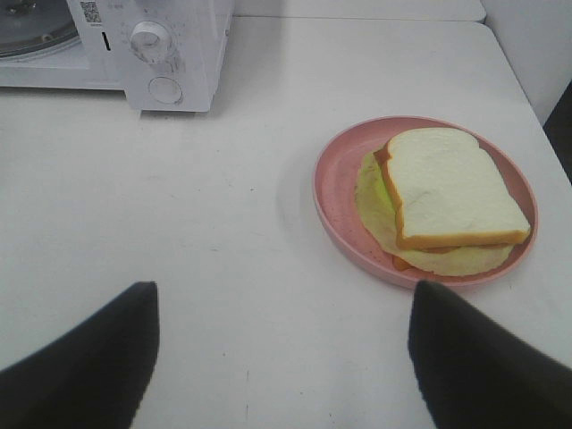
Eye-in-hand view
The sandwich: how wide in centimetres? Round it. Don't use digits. Thirteen centimetres
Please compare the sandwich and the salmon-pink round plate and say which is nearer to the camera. The sandwich
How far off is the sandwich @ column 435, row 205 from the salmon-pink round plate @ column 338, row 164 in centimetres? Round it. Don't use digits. Twelve centimetres
